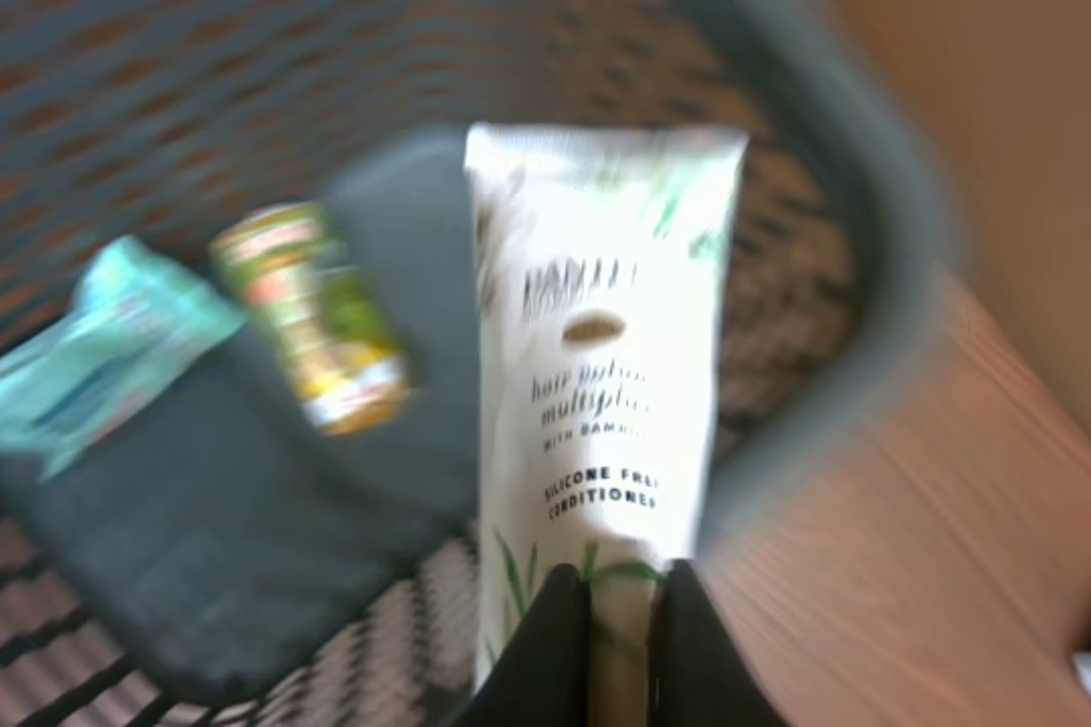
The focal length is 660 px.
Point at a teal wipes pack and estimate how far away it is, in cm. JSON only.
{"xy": [63, 390], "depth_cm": 35.4}
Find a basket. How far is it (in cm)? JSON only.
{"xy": [162, 114], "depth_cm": 32.2}
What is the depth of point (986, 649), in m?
0.537
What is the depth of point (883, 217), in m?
0.236
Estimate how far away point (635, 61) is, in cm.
29.5
